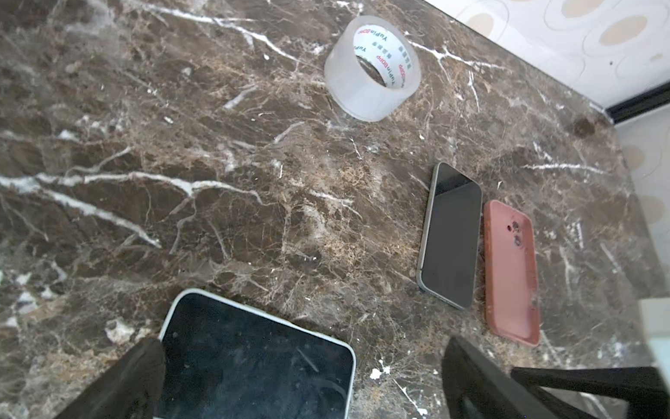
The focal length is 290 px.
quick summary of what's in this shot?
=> A brown marble-look surface with a roll of clear tape, a dark-screened phone, a pink phone case and a tablet-like device with a black screen, with dark gripper parts along the bottom edge.
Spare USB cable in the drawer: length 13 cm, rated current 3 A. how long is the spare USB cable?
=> The spare USB cable is 13 cm long.
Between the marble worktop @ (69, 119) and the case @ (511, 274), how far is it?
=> ~47.1 cm
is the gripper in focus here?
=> No, the dark gripper parts at the bottom edge are blurry, while the marble surface is fairly sharp.
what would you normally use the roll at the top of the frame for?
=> It's a roll of clear packing tape, normally used for sealing boxes and parcels.
